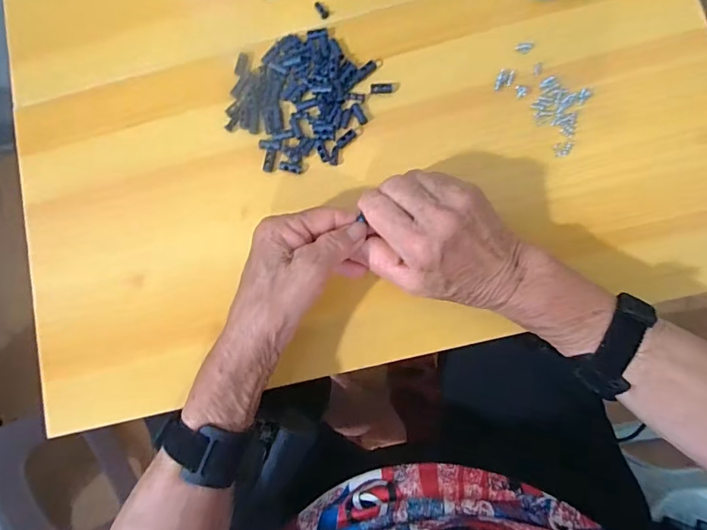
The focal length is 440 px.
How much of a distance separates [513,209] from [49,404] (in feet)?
1.316

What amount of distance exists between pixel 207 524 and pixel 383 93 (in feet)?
1.111

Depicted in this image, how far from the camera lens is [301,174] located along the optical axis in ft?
1.214

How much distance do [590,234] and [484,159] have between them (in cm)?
9.9

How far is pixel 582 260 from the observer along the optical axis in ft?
1.085

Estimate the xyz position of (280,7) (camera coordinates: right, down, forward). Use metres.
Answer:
(-0.063, -0.225, 0.389)

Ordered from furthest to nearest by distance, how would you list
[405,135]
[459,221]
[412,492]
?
[405,135], [412,492], [459,221]

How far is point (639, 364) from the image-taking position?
0.268 metres

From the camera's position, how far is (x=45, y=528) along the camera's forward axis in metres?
0.600

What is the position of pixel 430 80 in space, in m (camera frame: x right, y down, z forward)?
(0.064, -0.153, 0.368)

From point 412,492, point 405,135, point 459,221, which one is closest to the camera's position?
point 459,221

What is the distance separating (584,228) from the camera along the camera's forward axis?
1.107 ft

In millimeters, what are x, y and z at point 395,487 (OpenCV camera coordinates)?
(32, 168, 333)

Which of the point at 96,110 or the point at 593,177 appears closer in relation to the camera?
the point at 593,177

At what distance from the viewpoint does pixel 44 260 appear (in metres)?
0.383

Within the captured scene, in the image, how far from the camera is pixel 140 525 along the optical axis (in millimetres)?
265

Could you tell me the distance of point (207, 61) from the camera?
15.33 inches

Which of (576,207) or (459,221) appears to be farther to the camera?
(576,207)

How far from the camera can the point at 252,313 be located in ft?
0.921

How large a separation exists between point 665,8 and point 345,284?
335mm

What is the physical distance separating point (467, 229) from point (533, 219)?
0.092 meters

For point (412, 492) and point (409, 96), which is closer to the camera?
point (412, 492)

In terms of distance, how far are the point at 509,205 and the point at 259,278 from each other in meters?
0.198
